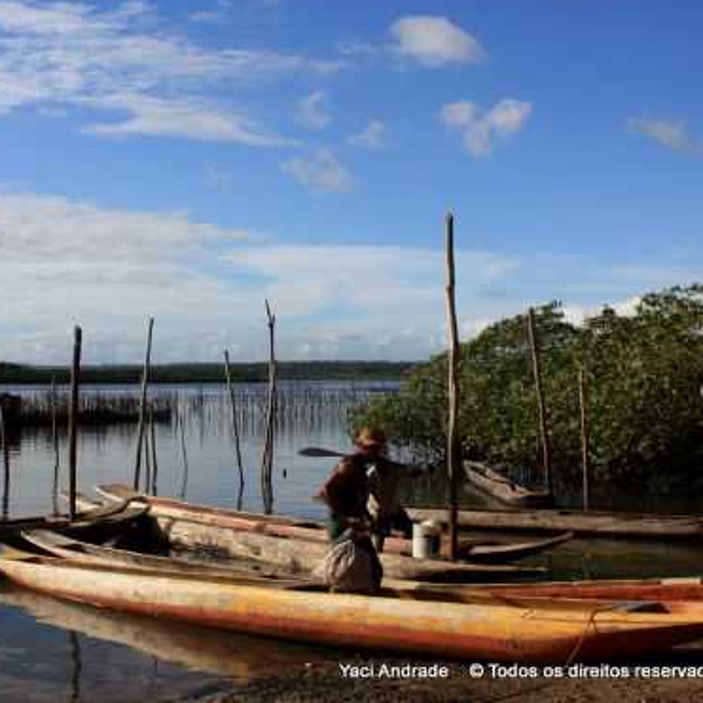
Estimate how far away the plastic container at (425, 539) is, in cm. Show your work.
Opposite edges: (426, 520), (426, 559)
Physical span ≈ 36.7 cm
Span in pixels = 559 − 520 = 39 px
Focal length ≈ 1050 px
Distance = focal length × physical span / span in pixels = 1050 × 36.7 / 39 = 988.1 cm
